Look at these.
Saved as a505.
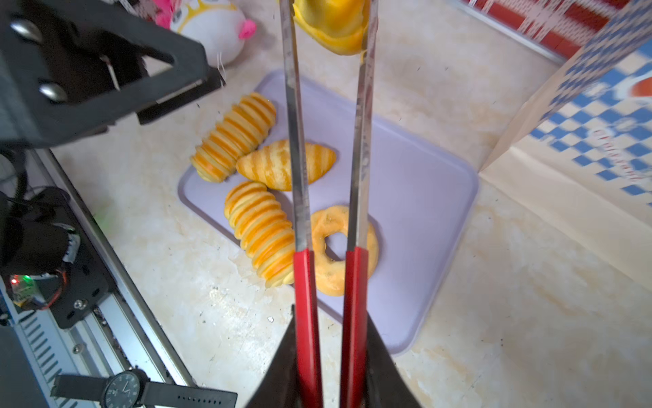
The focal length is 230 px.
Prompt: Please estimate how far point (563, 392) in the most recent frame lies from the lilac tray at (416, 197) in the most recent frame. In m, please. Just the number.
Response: 0.258

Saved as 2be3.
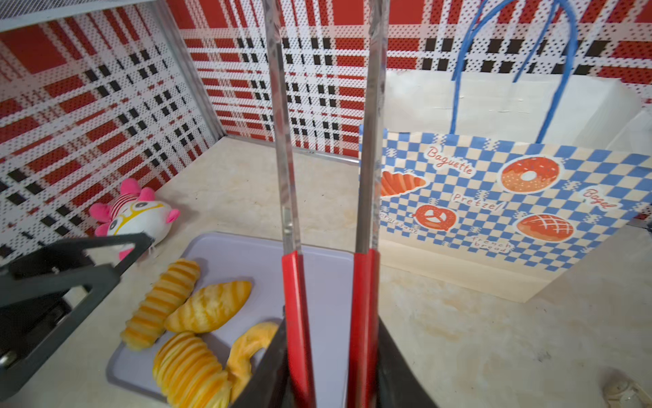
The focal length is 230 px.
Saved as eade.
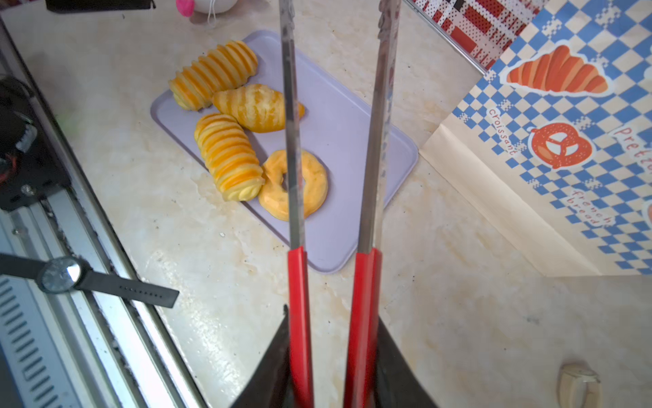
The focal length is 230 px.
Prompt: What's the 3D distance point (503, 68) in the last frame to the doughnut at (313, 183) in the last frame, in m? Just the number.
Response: 0.250

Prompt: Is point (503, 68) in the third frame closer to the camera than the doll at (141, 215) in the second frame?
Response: yes

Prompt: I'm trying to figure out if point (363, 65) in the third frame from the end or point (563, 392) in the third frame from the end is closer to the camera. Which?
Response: point (363, 65) in the third frame from the end

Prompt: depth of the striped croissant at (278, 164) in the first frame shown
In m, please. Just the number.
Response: 0.303

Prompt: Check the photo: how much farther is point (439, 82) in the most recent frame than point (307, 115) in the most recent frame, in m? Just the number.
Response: 0.074

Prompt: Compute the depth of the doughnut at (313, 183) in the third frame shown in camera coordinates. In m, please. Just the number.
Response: 0.329

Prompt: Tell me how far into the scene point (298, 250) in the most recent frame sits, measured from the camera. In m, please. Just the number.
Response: 0.069

